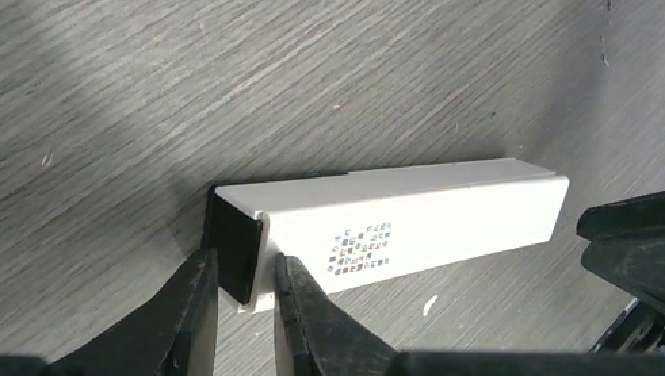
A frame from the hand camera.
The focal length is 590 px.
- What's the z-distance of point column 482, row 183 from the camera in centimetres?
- 20.9 centimeters
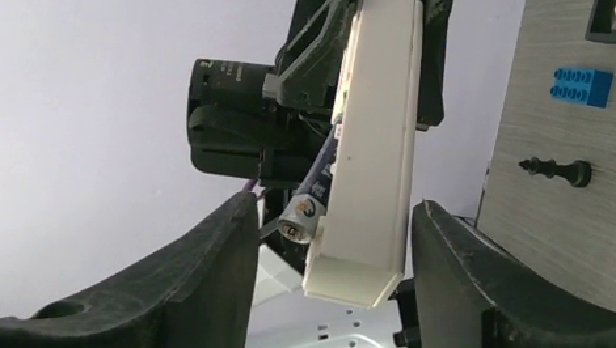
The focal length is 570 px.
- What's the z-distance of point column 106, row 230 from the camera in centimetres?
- 75.6 centimeters
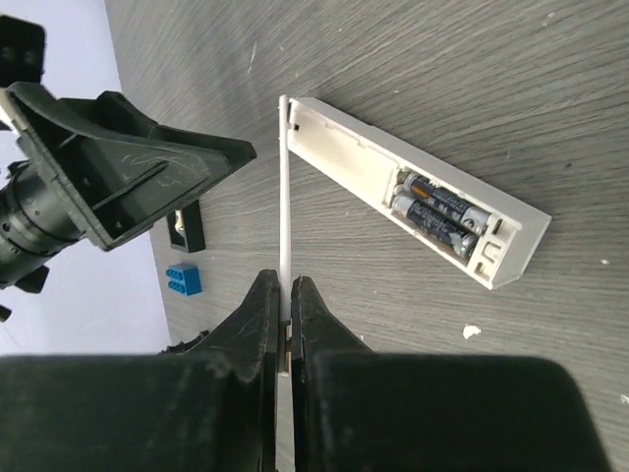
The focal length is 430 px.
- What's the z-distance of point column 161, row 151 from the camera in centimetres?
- 23.6 centimeters
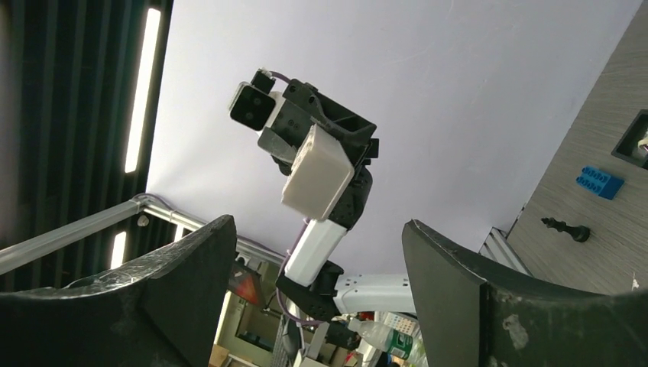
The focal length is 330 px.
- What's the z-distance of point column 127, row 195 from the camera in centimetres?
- 246.7 centimeters
